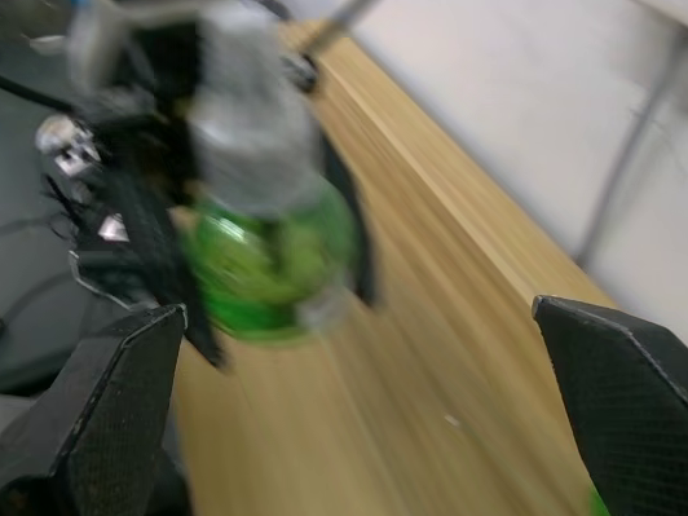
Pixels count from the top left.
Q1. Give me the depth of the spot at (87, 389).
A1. approximately 66mm

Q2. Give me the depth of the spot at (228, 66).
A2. approximately 107mm

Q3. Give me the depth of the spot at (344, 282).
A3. approximately 142mm

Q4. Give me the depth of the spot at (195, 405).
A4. approximately 270mm

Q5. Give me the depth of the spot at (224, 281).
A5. approximately 127mm

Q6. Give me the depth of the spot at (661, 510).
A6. approximately 68mm

